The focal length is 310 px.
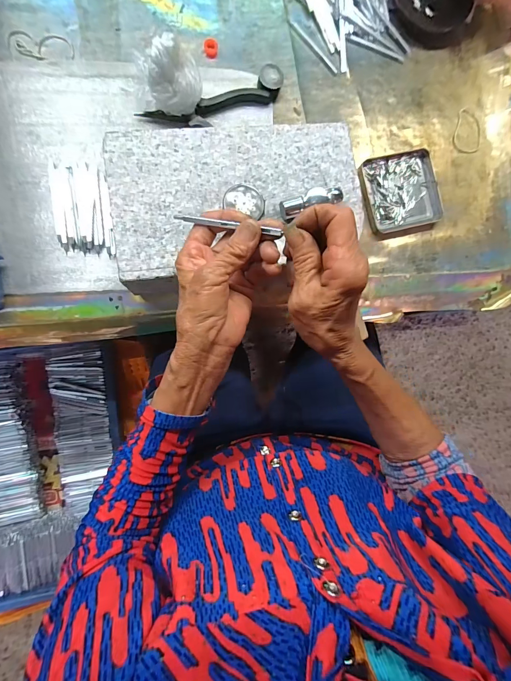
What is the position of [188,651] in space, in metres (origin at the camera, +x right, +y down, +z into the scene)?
(-0.037, 0.170, 0.172)

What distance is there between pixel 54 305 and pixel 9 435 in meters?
0.360

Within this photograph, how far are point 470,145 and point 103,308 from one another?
0.535 metres

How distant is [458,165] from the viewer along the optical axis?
16.91 inches

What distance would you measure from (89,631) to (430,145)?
60.7 cm

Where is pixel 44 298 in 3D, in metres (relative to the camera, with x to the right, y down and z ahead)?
(-0.237, -0.047, 0.355)

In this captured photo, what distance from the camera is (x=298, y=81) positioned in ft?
1.323

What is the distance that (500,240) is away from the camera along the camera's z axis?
0.433 metres

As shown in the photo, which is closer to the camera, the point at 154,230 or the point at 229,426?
the point at 154,230

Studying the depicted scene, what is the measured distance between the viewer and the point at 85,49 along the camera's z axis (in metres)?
0.369

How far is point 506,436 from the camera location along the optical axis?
1009 mm

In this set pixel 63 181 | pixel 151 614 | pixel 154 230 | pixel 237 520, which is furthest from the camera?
pixel 63 181

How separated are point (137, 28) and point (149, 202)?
10.45 inches

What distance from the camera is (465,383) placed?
1.014m

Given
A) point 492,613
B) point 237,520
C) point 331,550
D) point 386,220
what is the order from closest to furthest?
point 492,613, point 331,550, point 237,520, point 386,220

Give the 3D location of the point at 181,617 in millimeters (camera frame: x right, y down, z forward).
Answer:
(-44, 166, 188)

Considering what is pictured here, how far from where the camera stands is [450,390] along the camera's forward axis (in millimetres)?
1008

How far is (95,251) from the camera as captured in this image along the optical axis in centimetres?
35.8

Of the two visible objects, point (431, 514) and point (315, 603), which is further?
point (431, 514)

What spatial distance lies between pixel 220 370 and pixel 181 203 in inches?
6.52

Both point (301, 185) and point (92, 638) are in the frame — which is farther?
point (301, 185)

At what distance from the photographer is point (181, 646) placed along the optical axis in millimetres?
175

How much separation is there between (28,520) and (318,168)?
732 mm
